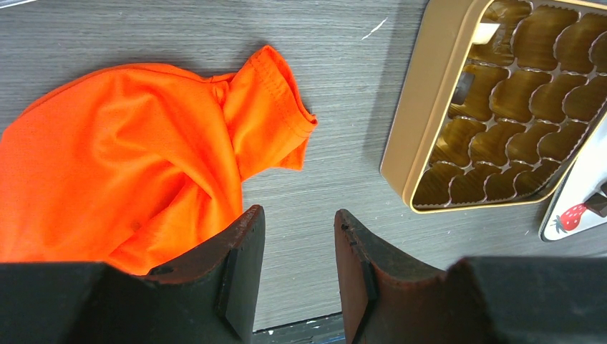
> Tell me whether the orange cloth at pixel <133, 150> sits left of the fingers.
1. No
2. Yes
2
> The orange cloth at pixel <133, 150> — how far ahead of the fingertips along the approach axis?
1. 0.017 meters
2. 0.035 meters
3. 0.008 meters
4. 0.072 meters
4
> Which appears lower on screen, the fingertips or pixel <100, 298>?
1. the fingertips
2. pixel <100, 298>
2
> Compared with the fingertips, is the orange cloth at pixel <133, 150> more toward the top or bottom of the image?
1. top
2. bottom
1
